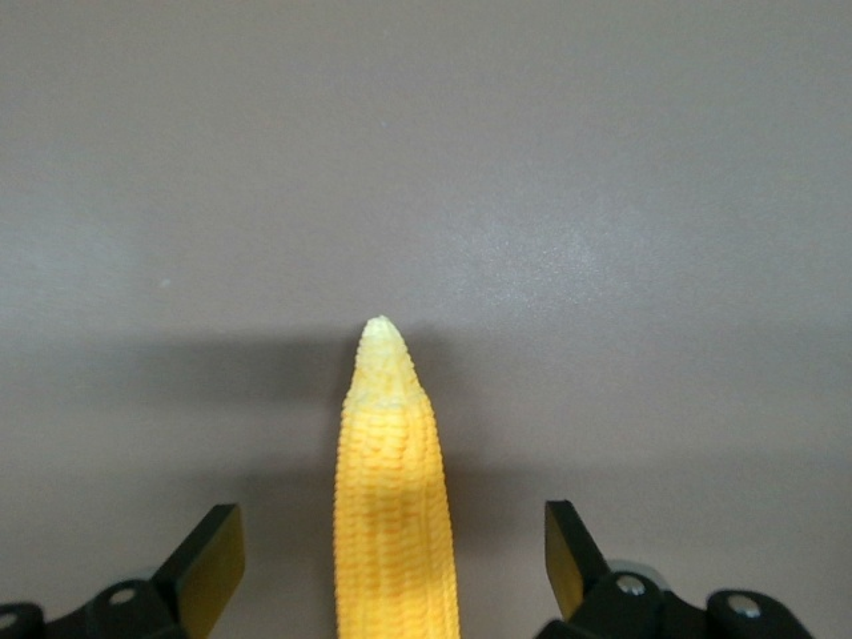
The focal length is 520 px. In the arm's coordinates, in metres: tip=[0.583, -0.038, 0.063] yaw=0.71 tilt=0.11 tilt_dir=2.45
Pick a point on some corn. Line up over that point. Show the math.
Corn: at (394, 565)
Where the gripper would land: (399, 488)
Gap right in the picture ~ -0.002 m
Gap up in the picture ~ -0.027 m
Picture right, in the arm's axes = (cos(yaw), sin(yaw)) = (cos(0.71), sin(0.71)) = (0.758, 0.652)
Picture up, in the arm's axes = (-sin(yaw), cos(yaw)) = (-0.652, 0.758)
Move = gap right * picture right + gap up * picture up = -0.002 * (0.758, 0.652) + (-0.027) * (-0.652, 0.758) = (0.016, -0.022) m
New position = tip + move = (0.583, -0.038) + (0.016, -0.022) = (0.599, -0.060) m
Distance to move = sqrt(0.016**2 + (-0.022)**2) = 0.027 m
Lined up before moving (within 0.02 m)? 0.027 >= 0.02, so no
